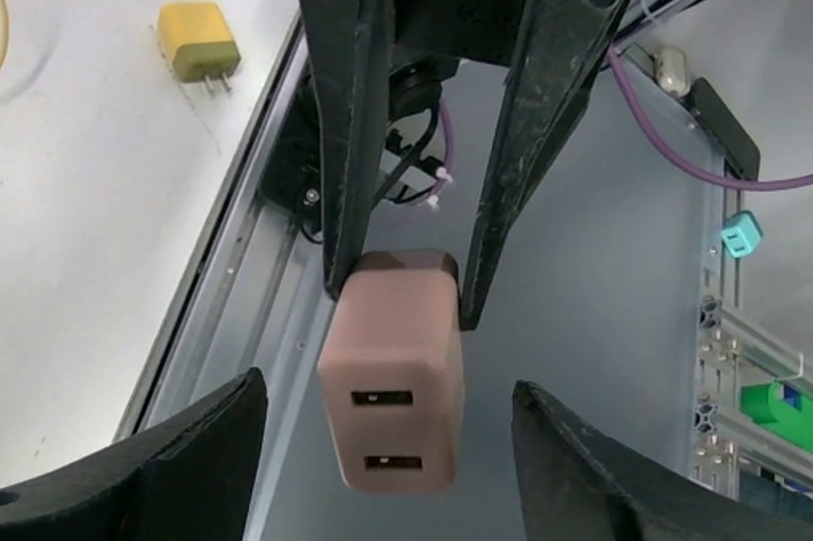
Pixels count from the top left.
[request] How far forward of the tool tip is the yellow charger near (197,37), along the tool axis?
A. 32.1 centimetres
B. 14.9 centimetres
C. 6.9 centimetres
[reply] A. 32.1 centimetres
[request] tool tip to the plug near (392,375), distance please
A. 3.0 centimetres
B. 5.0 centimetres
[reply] A. 3.0 centimetres
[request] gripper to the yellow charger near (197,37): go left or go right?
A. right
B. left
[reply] B. left
